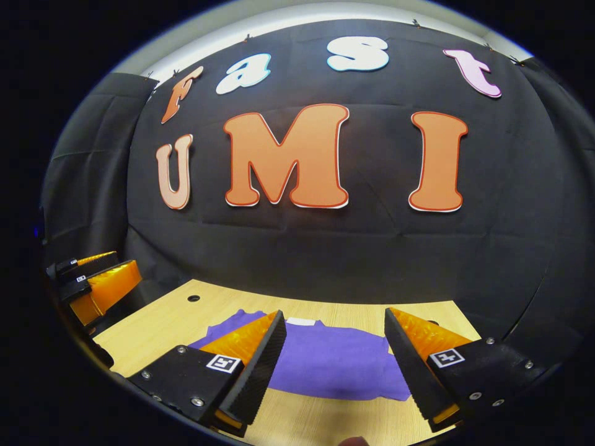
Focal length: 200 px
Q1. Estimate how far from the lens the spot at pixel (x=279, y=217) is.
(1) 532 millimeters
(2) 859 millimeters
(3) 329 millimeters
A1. (1) 532 millimeters

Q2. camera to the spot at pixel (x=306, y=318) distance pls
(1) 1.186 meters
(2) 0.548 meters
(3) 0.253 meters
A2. (2) 0.548 meters

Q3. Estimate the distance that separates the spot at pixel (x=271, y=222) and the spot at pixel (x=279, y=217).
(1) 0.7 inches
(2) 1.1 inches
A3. (2) 1.1 inches

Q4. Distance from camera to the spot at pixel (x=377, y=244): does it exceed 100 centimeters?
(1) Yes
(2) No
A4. (2) No

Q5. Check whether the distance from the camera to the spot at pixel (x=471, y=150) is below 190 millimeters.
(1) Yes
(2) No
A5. (2) No

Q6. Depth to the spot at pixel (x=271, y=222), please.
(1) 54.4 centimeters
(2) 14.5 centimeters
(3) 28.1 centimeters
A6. (1) 54.4 centimeters

